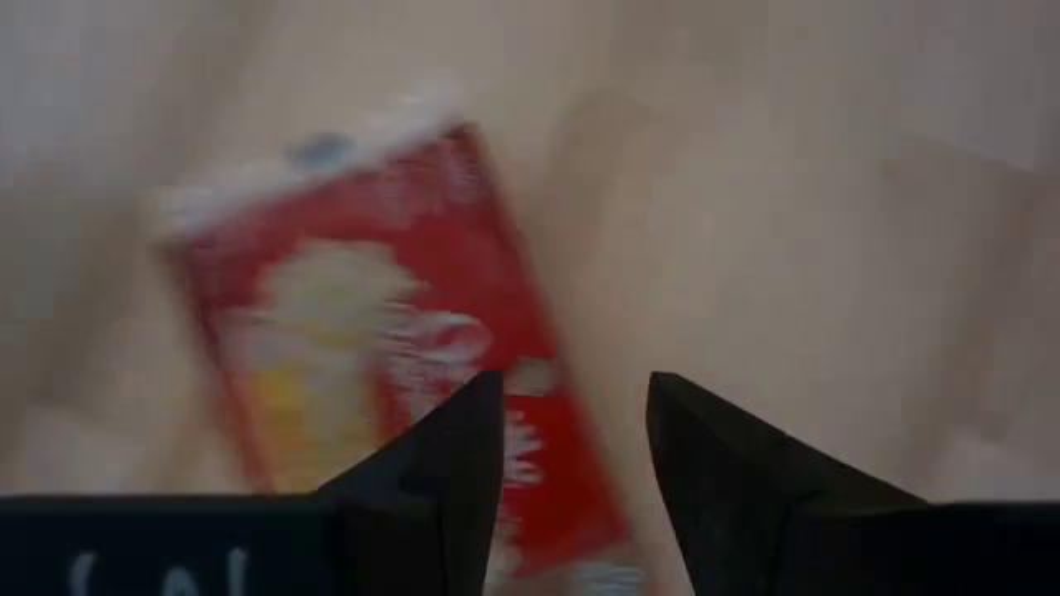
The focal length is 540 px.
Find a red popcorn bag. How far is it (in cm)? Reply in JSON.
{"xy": [361, 295], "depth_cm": 16.3}
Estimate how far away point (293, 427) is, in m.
0.16
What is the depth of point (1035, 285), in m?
0.16
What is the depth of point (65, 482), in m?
0.18
